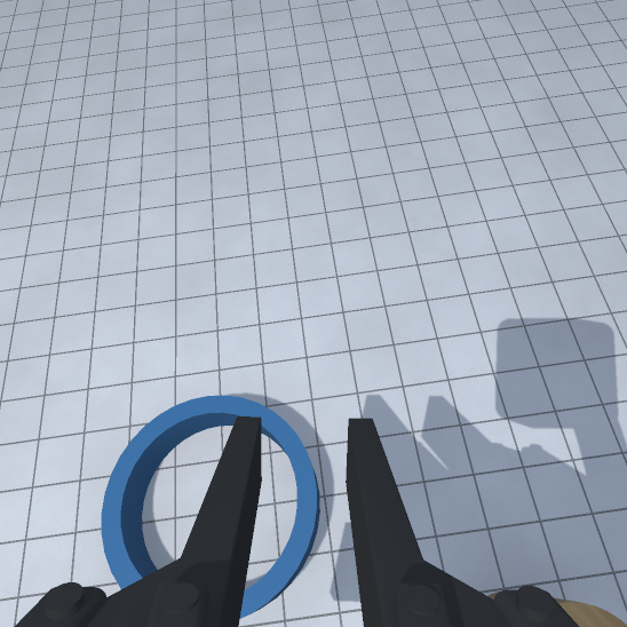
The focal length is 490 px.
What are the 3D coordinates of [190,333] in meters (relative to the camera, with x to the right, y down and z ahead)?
(-0.069, 0.011, 0.273)

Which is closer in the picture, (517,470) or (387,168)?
(517,470)

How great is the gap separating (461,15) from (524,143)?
0.459 feet

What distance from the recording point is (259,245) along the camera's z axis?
0.30 m

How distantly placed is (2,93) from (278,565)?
15.57 inches

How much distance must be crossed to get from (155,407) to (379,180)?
19.2 centimetres

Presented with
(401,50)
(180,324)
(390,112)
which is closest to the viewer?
(180,324)

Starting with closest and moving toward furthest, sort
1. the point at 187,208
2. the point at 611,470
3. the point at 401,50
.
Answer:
the point at 611,470
the point at 187,208
the point at 401,50

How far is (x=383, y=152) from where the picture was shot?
0.32 metres

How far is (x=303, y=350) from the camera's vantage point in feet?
0.86

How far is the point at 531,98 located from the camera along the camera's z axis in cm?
33.7

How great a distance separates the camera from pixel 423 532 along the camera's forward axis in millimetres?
220

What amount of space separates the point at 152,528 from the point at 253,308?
121 millimetres

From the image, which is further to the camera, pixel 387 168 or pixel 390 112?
pixel 390 112

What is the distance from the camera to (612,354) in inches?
9.89

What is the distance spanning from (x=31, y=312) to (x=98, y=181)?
0.330ft

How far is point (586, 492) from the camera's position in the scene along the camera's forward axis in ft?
0.73

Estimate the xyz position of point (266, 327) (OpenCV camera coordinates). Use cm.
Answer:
(-2.6, 0.8, 27.1)

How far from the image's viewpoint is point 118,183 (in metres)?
0.33

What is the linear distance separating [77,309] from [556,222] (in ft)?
0.94

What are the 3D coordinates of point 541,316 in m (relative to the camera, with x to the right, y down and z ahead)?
(0.123, 0.002, 0.263)

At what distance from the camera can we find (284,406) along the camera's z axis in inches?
9.86

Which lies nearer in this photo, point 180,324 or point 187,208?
point 180,324
